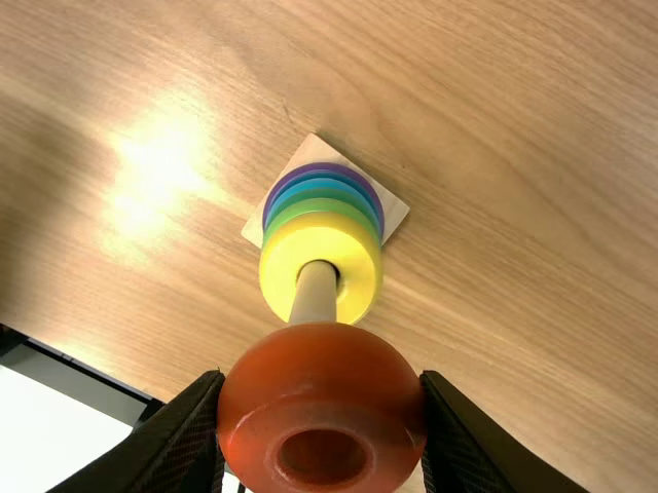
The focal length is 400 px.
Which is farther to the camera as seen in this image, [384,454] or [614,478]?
[614,478]

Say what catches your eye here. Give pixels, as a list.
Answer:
- pale peg (314, 293)
- orange ring (317, 359)
- yellow ring (279, 271)

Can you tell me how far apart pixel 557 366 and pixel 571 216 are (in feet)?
0.400

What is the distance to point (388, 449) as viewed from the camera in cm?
7.5

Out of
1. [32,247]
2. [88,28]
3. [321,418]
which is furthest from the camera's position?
[32,247]

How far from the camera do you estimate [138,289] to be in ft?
1.007

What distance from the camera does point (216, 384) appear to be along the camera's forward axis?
8.6cm

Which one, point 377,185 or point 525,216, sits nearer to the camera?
point 377,185

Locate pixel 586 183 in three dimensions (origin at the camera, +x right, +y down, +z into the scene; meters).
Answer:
(0.185, -0.046, 0.276)

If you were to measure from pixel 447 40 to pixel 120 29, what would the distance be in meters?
0.213

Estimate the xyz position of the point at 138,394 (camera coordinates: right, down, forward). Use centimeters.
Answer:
(-17.2, 13.7, 37.0)

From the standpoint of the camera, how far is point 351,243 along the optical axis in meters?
0.160

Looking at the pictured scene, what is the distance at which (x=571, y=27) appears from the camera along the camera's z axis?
9.86 inches

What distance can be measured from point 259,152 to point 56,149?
0.146 metres

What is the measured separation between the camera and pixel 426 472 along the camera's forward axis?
8.6cm

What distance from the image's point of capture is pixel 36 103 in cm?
27.3

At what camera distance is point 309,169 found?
238mm

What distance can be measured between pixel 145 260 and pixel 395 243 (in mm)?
187
